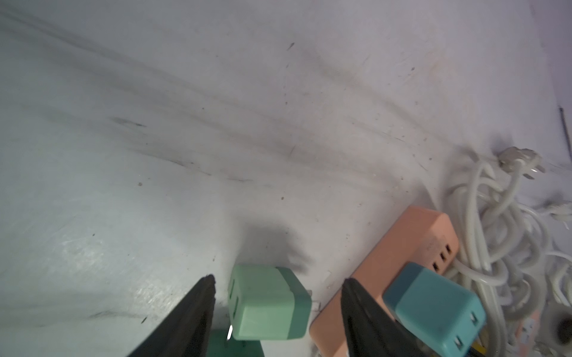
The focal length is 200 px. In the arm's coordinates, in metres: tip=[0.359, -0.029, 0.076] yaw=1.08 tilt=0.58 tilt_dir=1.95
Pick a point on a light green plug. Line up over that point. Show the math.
Light green plug: at (269, 303)
Going straight down, the gripper lands at: (250, 244)
Offset right in the picture ≈ 0.000 m
Offset up in the picture ≈ -0.019 m
Picture right, in the arm's axes = (cos(yaw), sin(yaw)) = (cos(1.08), sin(1.08)) = (0.471, 0.882)
Picture up, in the arm's axes = (-sin(yaw), cos(yaw)) = (-0.882, 0.471)
Move = offset right * picture right + offset up * picture up = 0.000 * (0.471, 0.882) + (-0.019) * (-0.882, 0.471) = (0.017, -0.009) m
Target = tip + move = (0.359, -0.029) + (0.017, -0.009) = (0.376, -0.038) m
Length of the move = sqrt(0.017^2 + (-0.009)^2) = 0.019 m
Lined up already (within 0.02 m)? 0.019 < 0.02, so yes
